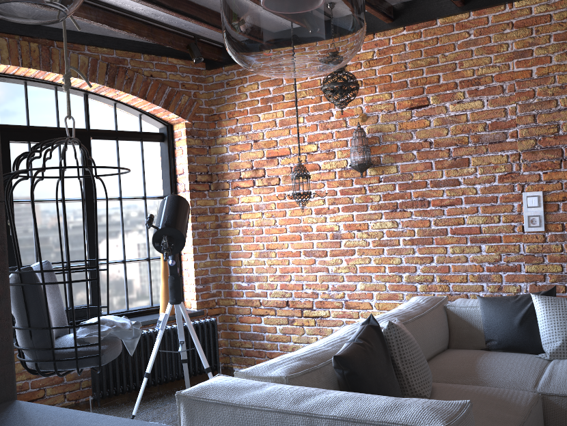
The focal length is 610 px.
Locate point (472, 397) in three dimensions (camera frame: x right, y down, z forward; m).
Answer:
(0.85, 0.83, 2.69)

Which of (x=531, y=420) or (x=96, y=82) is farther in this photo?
(x=96, y=82)

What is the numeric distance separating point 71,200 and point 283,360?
9.45 ft

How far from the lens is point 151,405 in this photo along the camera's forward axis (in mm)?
4287

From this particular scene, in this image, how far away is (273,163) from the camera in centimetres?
496

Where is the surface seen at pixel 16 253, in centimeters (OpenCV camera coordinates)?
(-122, 19, 283)

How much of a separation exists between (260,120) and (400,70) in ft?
4.14

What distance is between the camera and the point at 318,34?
2.46ft

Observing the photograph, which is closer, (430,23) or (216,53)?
(430,23)

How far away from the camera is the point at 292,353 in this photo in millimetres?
2696

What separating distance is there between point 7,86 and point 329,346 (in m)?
41.4

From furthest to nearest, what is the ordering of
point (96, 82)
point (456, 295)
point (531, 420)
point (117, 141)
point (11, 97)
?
point (11, 97)
point (117, 141)
point (96, 82)
point (456, 295)
point (531, 420)

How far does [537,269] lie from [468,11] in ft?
5.82

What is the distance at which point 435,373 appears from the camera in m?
3.19

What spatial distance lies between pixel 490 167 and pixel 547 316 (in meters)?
1.13

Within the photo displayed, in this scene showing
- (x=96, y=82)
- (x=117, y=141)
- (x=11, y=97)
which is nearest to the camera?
(x=96, y=82)

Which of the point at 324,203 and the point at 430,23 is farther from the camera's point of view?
the point at 324,203

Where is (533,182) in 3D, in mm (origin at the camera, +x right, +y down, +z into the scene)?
(1623, -196, 3876)

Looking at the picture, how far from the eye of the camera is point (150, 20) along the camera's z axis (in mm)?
4369

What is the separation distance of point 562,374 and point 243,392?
173 cm

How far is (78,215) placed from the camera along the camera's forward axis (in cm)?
4062

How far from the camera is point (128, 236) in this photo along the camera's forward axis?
41.5 meters

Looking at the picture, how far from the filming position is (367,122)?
14.8 ft
